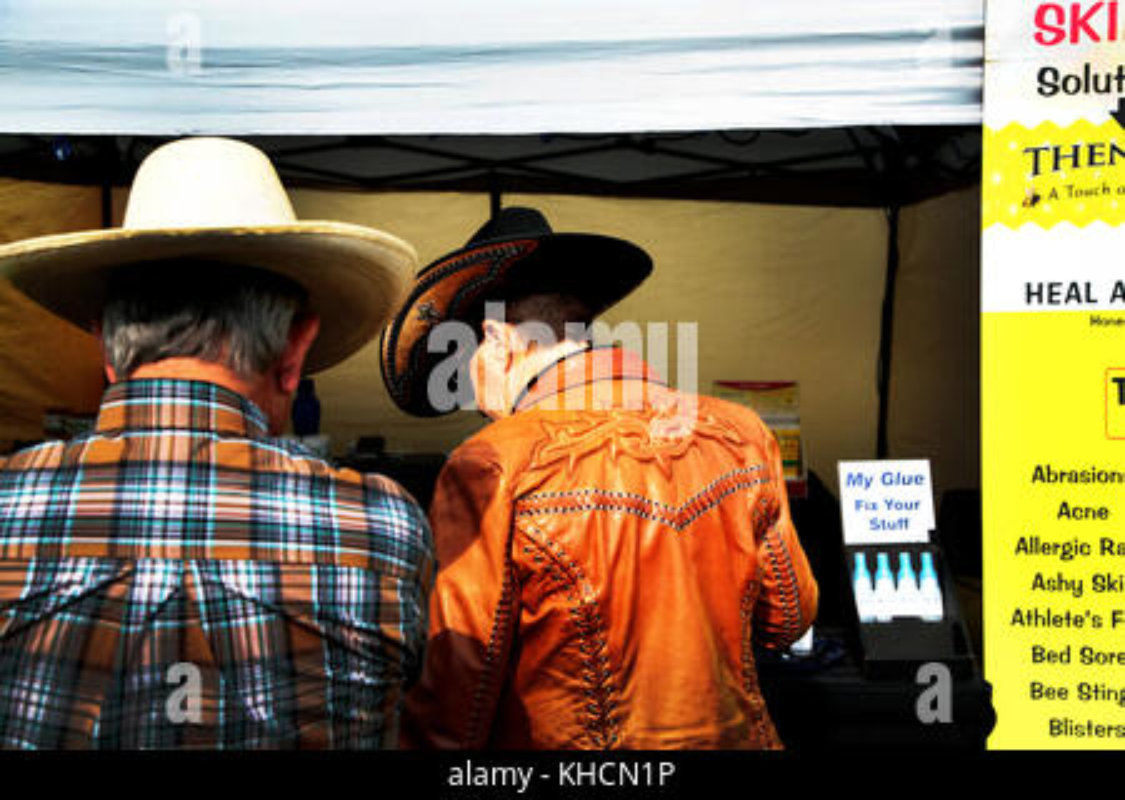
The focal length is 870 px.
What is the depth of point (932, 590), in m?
2.531
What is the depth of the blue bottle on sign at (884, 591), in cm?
254.1
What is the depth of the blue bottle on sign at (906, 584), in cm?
253.7
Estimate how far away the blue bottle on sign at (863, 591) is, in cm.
252.9
